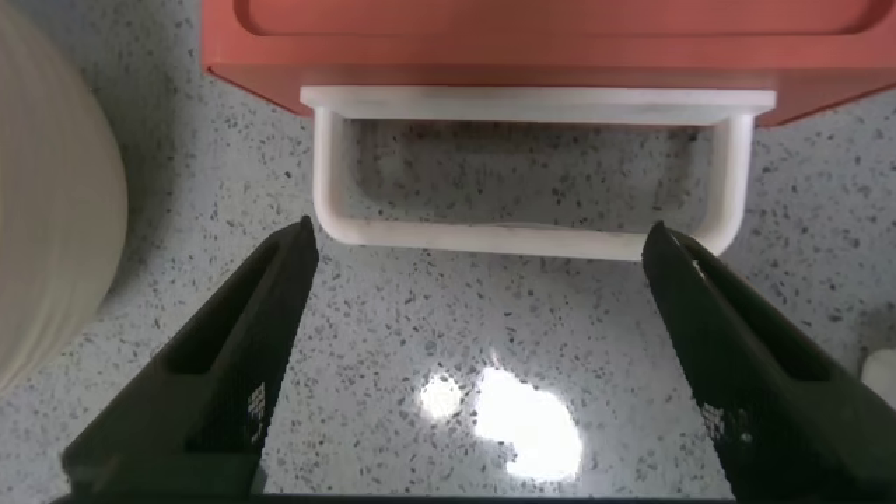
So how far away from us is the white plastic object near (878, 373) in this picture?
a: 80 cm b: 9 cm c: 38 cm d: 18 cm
d
